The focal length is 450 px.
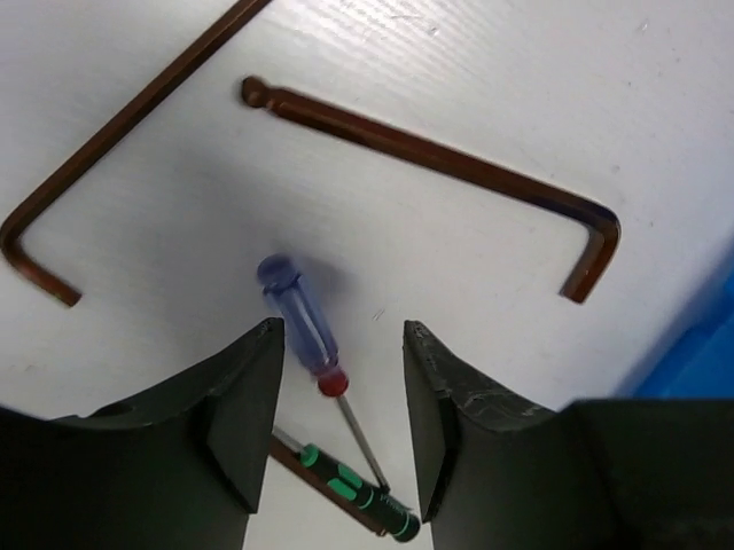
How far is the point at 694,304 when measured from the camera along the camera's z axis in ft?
0.82

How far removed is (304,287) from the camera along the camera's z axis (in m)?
0.18

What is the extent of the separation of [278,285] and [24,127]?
0.10 meters

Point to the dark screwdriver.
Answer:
(358, 495)

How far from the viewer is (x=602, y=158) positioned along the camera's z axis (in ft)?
0.63

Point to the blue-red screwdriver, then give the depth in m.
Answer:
(301,329), 0.189 m

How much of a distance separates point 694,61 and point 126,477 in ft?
0.77

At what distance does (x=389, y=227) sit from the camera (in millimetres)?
184

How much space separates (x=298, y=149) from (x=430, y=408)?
0.353 ft

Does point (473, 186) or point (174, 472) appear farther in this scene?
point (473, 186)

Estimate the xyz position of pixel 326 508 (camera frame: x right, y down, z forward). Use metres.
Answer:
(-0.019, 0.134, 0.262)

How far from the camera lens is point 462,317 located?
0.709ft

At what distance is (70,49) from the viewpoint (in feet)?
0.43

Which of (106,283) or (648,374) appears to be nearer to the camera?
(106,283)

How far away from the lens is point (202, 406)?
3.09 inches

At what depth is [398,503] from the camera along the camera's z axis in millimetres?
270

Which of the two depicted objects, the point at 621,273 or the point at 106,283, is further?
the point at 621,273

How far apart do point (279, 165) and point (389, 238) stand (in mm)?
54

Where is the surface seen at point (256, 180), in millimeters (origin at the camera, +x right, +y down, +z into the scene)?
(-37, -36, 163)
